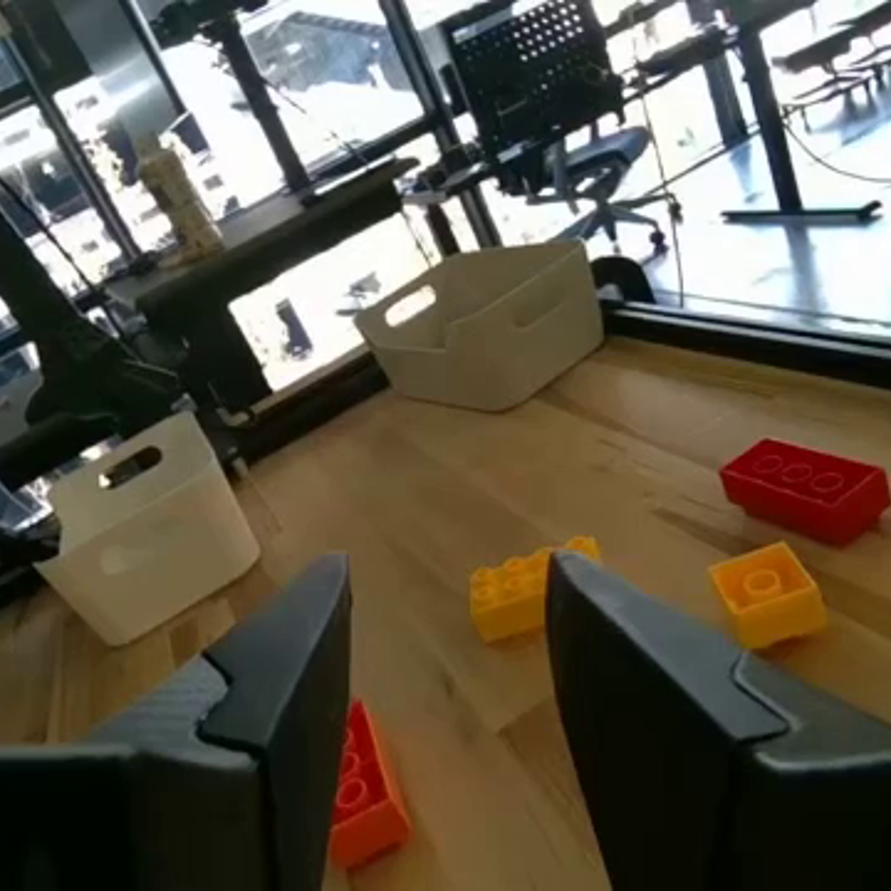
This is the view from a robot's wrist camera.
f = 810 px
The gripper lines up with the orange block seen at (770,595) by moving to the right.
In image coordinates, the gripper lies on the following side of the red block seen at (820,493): left.
